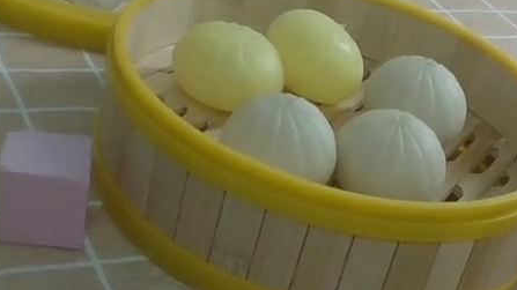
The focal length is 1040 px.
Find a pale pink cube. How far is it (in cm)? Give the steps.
Location: (43, 156)
Edge pixels: (38, 245), (48, 132)
Span in pixels = sqrt((48 - 38)^2 + (245 - 132)^2) = 113 px
True span ≈ 4.8 cm
Distance from the camera = focal length * true span / span in pixels = 1040 * 4.8 / 113 = 44.2 cm
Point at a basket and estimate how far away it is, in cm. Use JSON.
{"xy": [331, 260], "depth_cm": 41.4}
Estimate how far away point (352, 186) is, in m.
0.459
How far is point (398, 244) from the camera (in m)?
0.411
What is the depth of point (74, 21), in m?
0.572
